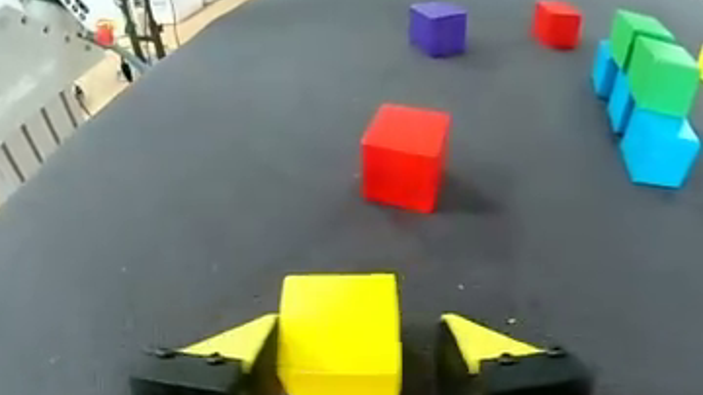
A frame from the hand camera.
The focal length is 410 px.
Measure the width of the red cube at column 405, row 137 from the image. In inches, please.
1.2in
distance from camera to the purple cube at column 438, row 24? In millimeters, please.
264mm
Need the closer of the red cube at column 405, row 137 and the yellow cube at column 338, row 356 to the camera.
the yellow cube
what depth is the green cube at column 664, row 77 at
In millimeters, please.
159mm
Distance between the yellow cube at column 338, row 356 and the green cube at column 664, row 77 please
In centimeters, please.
18.5cm
